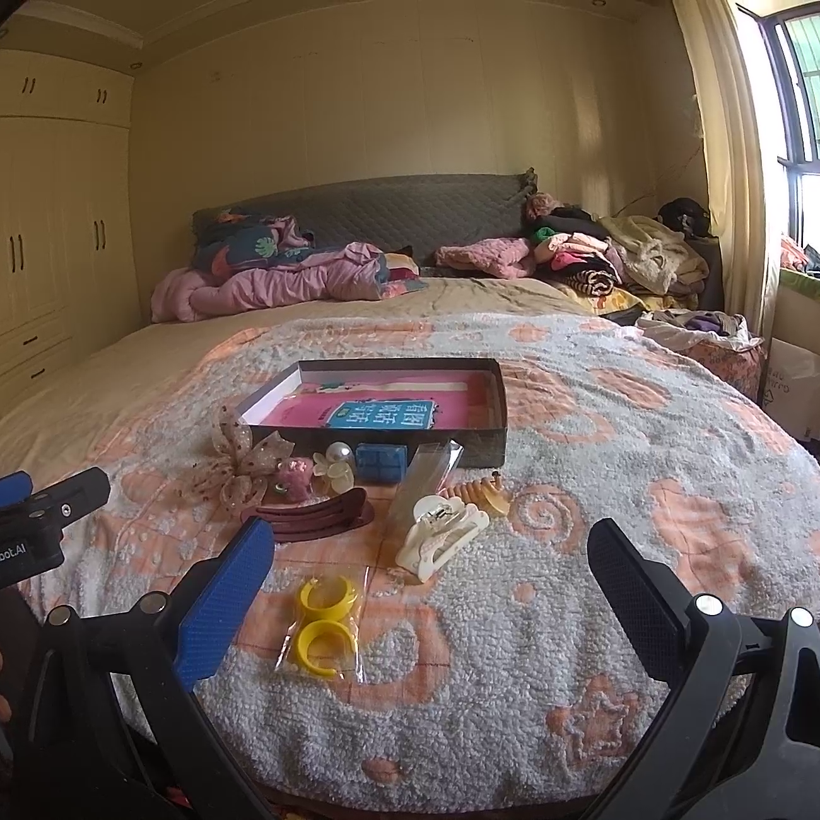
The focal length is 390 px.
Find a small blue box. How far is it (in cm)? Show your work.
Position in the image: (379, 462)
Opposite edges: (356, 463), (407, 463)
Span in pixels = 407 - 356 = 51 px
Actual span ~ 4.5 cm
Depth = focal length * actual span / span in pixels = 390 * 4.5 / 51 = 34.4 cm
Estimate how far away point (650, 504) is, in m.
0.28
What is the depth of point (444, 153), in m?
2.00
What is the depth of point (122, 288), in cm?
208.7
